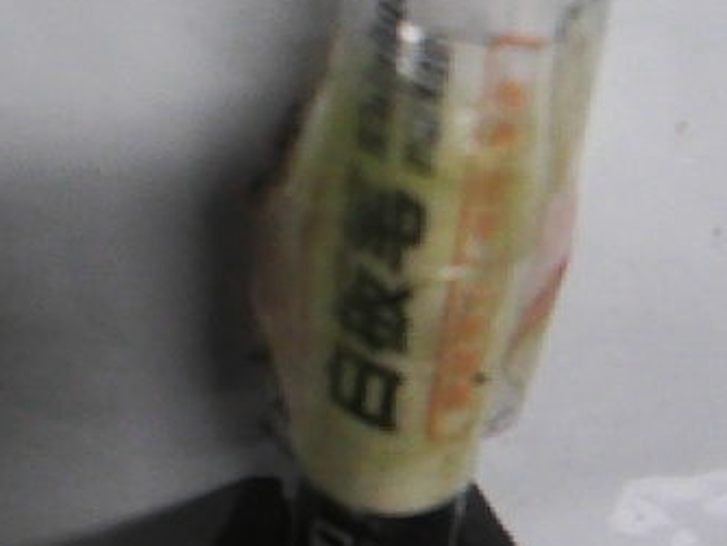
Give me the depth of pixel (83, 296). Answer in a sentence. The scene depth at pixel (83, 296) is 10.1 centimetres.
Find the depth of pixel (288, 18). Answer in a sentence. The photo places pixel (288, 18) at a depth of 8.9 centimetres.
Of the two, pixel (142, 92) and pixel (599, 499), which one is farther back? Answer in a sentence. Between pixel (142, 92) and pixel (599, 499), the more distant from the lens is pixel (599, 499).
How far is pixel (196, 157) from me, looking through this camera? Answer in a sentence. Pixel (196, 157) has a depth from the camera of 9.5 centimetres.
